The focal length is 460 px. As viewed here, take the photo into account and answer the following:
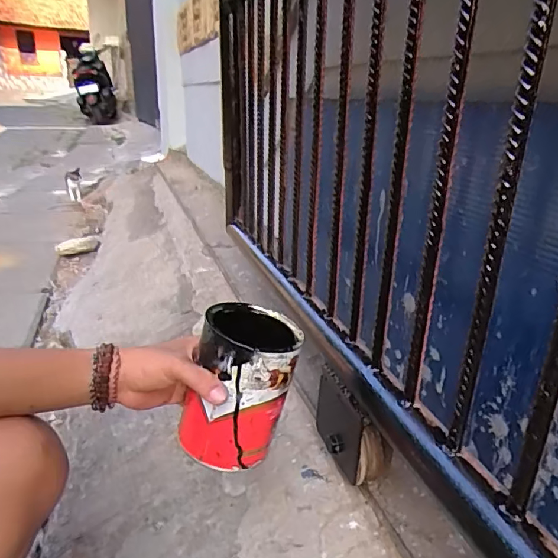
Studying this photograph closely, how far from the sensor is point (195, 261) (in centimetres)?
124.2

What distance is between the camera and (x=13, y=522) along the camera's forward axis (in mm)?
364

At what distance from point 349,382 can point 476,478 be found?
165mm

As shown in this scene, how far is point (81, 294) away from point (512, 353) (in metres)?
1.285

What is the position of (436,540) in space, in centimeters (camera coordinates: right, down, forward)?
(15.5, 25.8, 45.8)

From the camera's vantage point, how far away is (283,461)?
1.883 feet

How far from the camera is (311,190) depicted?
1.892 feet

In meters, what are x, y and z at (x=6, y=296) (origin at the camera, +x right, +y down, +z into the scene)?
(-0.973, 0.062, 1.661)

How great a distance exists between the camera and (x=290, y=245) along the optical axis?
70.6 cm

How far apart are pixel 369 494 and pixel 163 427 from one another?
1.127 feet

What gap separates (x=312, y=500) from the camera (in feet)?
1.675

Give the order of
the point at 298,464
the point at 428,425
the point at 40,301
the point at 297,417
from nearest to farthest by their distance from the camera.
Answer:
the point at 428,425, the point at 298,464, the point at 297,417, the point at 40,301

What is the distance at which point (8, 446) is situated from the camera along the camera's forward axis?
367 millimetres

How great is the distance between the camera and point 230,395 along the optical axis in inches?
16.75

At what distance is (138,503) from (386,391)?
0.380 metres

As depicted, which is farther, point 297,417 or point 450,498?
point 297,417

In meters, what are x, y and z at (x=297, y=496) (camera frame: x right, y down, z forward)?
(0.020, 0.245, 0.522)

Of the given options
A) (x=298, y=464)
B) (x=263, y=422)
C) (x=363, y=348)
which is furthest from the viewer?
(x=298, y=464)

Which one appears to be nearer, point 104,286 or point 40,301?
point 104,286

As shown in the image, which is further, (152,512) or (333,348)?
(152,512)

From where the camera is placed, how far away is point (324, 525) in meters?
0.482

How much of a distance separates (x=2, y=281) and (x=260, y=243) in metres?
1.380

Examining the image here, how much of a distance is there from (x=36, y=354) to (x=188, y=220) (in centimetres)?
124.9
